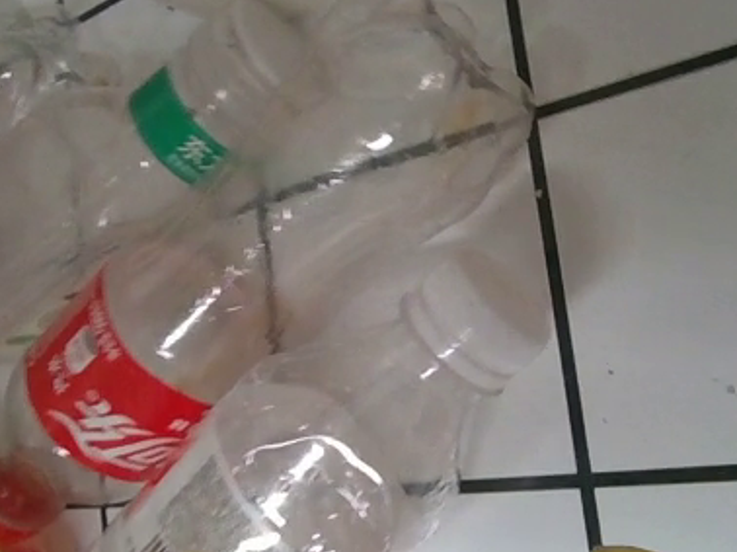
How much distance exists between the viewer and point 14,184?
25.0 centimetres

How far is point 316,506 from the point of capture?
0.585 ft

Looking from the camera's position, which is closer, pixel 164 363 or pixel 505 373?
pixel 505 373

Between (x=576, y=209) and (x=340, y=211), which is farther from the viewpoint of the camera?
(x=340, y=211)

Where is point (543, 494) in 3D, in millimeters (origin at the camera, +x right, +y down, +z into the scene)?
(47, 59, 205)

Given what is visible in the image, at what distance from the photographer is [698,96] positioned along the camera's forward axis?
189mm

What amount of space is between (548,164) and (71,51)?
19.4cm

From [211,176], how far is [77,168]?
4.1 cm

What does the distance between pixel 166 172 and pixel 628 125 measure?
0.135 m

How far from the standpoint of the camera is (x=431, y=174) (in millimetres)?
230

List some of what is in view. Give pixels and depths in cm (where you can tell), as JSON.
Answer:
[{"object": "white-capped clear bottle", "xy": [332, 476]}, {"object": "red-labelled cola bottle", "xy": [127, 379], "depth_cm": 21.4}, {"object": "green-banded bottle", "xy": [180, 125], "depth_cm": 23.1}]

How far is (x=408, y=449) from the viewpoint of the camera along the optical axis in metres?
0.182

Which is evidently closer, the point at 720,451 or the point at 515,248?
the point at 720,451

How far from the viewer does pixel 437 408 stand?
0.182m

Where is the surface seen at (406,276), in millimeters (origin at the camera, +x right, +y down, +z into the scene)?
(12, 0, 233)

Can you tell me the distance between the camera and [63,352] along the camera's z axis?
0.225 metres

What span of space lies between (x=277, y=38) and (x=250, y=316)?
0.280 feet

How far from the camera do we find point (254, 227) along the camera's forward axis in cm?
26.9
